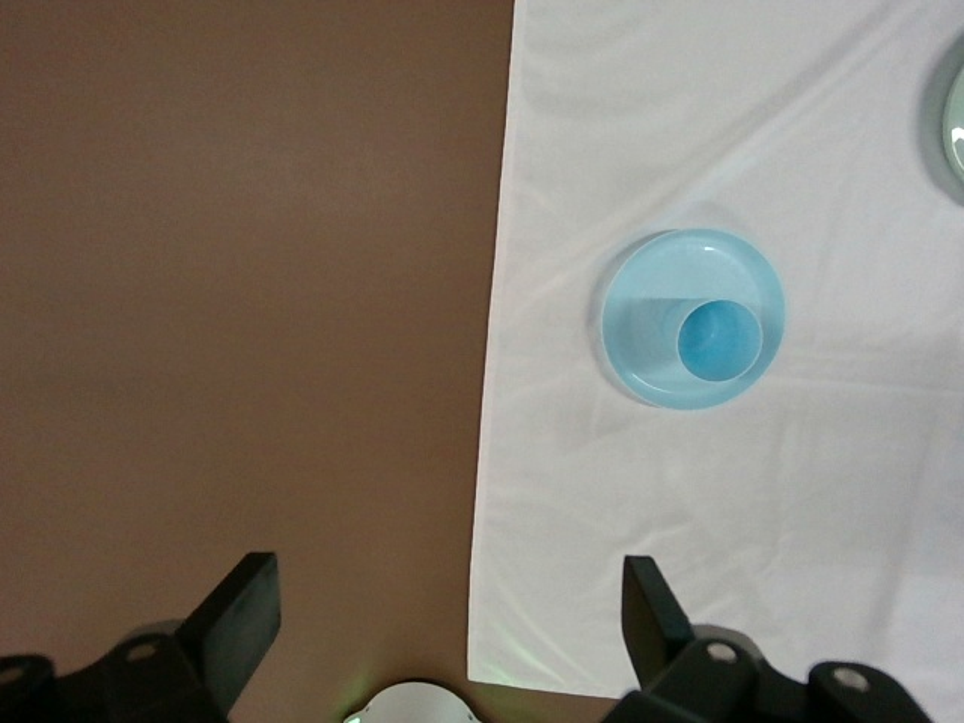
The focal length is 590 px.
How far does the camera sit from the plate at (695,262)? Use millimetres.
The plate at (695,262) sits about 583mm away.
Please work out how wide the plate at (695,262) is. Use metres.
Somewhere near 0.186m.
